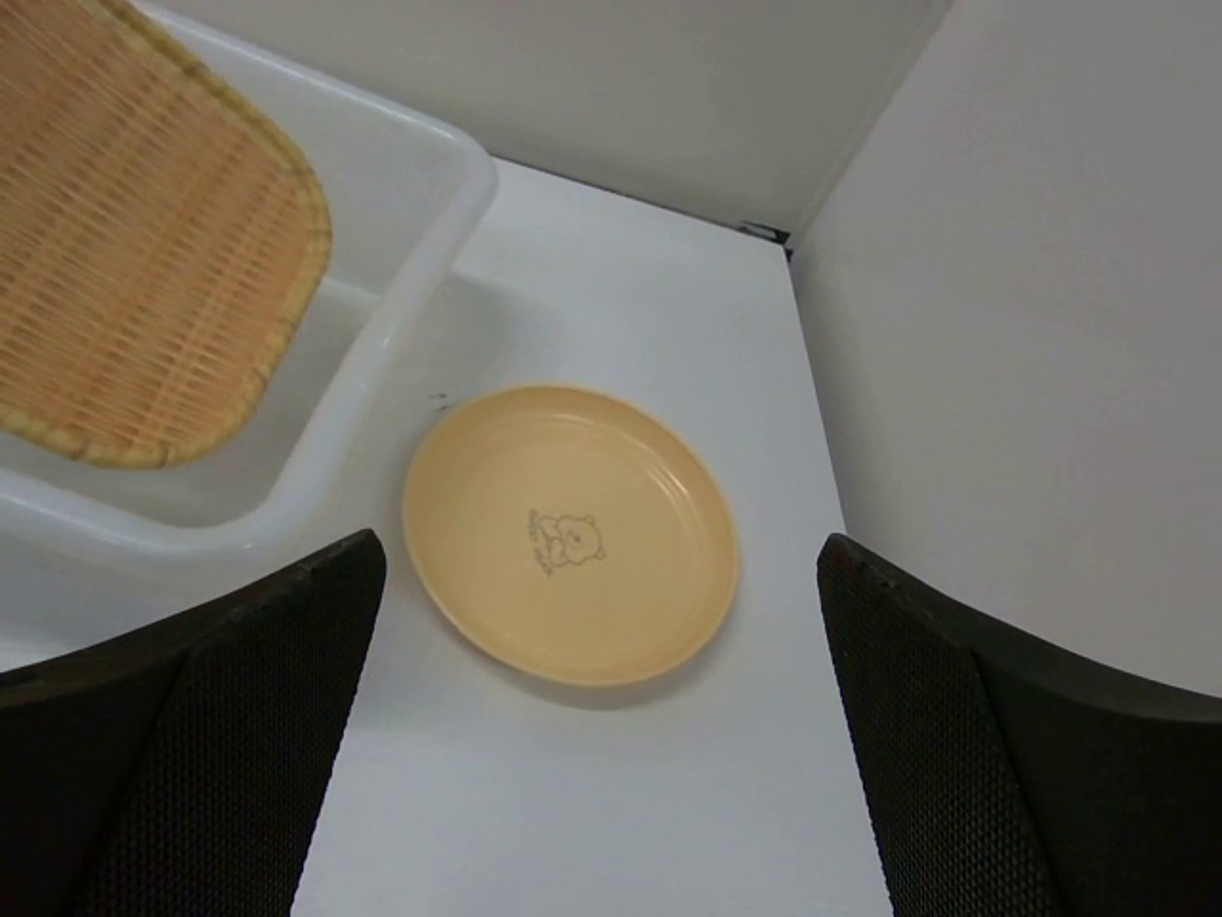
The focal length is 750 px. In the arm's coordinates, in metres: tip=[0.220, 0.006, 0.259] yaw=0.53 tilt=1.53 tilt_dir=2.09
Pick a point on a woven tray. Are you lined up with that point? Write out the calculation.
Woven tray: pixel (167, 224)
Going straight down, the gripper lands at: (446, 815)
Gap right in the image ≈ -0.181 m
Gap up in the image ≈ 0.224 m
Image right, in the arm's axes = (cos(yaw), sin(yaw)) = (cos(0.53), sin(0.53)) = (0.863, 0.506)
Image up, in the arm's axes = (-sin(yaw), cos(yaw)) = (-0.506, 0.863)
Move = gap right × image right + gap up × image up = -0.181 × (0.863, 0.506) + 0.224 × (-0.506, 0.863) = (-0.270, 0.102) m
Target = tip + move = (0.220, 0.006) + (-0.270, 0.102) = (-0.050, 0.108) m
Length of the move = √((-0.270)² + 0.102²) = 0.289 m
Lined up (within 0.02 m)? 0.289 ≥ 0.02, so no
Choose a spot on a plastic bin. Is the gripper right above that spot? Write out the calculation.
Plastic bin: pixel (409, 182)
Going straight down, the gripper lands at: (446, 815)
Gap right in the image ≈ -0.087 m
Gap up in the image ≈ 0.348 m
Image right, in the arm's axes = (cos(yaw), sin(yaw)) = (cos(0.53), sin(0.53)) = (0.863, 0.506)
Image up, in the arm's axes = (-sin(yaw), cos(yaw)) = (-0.506, 0.863)
Move = gap right × image right + gap up × image up = -0.087 × (0.863, 0.506) + 0.348 × (-0.506, 0.863) = (-0.251, 0.256) m
Target = tip + move = (0.220, 0.006) + (-0.251, 0.256) = (-0.031, 0.262) m
Length of the move = √((-0.251)² + 0.256²) = 0.359 m
Lined up (within 0.02 m)? 0.359 ≥ 0.02, so no
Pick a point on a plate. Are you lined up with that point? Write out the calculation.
Plate: pixel (569, 533)
Going straight down, the gripper lands at: (446, 815)
Gap right in the image ≈ 0.048 m
Gap up in the image ≈ 0.159 m
Image right, in the arm's axes = (cos(yaw), sin(yaw)) = (cos(0.53), sin(0.53)) = (0.863, 0.506)
Image up, in the arm's axes = (-sin(yaw), cos(yaw)) = (-0.506, 0.863)
Move = gap right × image right + gap up × image up = 0.048 × (0.863, 0.506) + 0.159 × (-0.506, 0.863) = (-0.039, 0.162) m
Target = tip + move = (0.220, 0.006) + (-0.039, 0.162) = (0.181, 0.168) m
Length of the move = √((-0.039)² + 0.162²) = 0.167 m
Lined up (within 0.02 m)? 0.167 ≥ 0.02, so no
